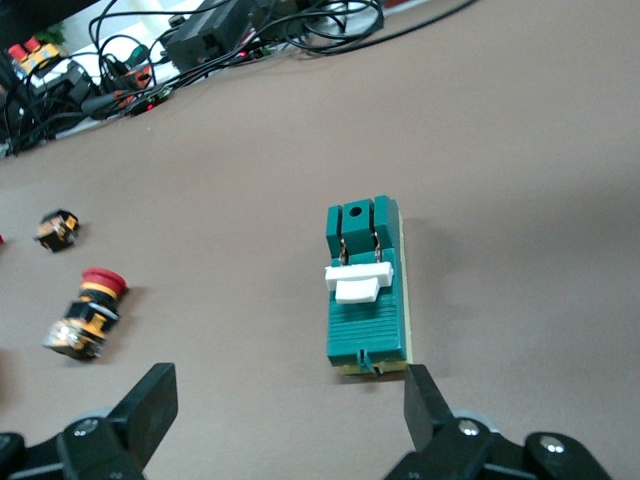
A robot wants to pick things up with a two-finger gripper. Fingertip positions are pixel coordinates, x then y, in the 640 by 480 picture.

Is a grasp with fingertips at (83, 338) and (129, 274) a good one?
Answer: No

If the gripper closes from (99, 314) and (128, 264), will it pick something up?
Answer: No

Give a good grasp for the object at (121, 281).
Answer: [[62, 365], [136, 281]]

